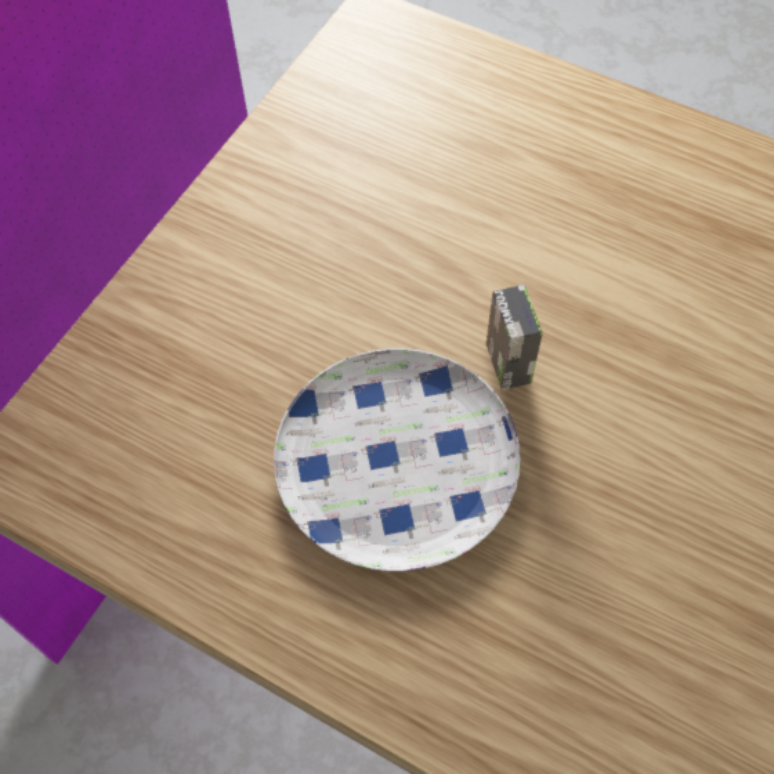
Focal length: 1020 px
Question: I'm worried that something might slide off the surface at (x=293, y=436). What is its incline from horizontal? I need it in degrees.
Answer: 22

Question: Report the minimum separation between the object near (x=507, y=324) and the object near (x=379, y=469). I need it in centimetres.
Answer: 1.1

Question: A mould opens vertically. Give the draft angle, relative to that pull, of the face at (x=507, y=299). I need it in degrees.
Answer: 90

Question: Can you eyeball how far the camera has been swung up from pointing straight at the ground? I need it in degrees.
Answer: 29

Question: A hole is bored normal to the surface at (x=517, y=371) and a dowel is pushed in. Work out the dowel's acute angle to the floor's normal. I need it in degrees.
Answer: 90

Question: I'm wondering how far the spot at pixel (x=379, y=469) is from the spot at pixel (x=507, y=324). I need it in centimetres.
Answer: 14.3

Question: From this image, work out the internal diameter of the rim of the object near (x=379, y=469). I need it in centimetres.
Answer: 17.9

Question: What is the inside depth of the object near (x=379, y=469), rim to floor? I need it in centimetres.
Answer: 1.1

